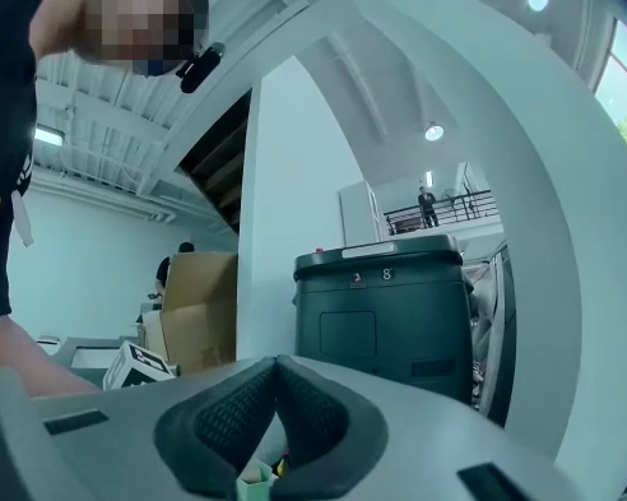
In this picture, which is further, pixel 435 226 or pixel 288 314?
pixel 435 226

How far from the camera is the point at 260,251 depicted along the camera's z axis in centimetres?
76.0

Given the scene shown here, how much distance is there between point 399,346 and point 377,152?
6.457 metres

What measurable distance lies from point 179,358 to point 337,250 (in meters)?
0.721

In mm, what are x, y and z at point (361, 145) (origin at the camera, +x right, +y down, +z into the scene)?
(1526, -3186, 5570)

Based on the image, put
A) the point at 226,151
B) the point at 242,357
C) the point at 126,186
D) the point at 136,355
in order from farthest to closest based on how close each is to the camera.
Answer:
the point at 126,186
the point at 226,151
the point at 242,357
the point at 136,355

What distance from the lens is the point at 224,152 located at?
173.6 cm

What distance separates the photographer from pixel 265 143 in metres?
0.937

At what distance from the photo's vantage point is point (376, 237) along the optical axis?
4.981ft

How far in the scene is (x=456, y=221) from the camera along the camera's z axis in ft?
15.401

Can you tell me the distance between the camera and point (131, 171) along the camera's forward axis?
6.003ft

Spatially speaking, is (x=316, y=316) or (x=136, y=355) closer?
(x=136, y=355)

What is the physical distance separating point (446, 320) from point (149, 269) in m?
3.556

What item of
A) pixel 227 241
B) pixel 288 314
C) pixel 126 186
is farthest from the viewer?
pixel 227 241

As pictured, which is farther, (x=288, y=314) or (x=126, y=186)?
(x=126, y=186)

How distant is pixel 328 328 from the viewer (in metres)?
0.525

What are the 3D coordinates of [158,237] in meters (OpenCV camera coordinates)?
(-2.603, -0.250, 2.628)

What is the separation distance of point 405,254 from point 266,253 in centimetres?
53.5

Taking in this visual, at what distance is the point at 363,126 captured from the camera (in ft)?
16.252

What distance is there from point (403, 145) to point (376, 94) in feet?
5.919

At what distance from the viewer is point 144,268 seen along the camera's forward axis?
7.705 ft

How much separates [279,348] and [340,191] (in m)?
1.457

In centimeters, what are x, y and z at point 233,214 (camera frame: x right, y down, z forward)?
(-103.0, -48.0, 235.4)
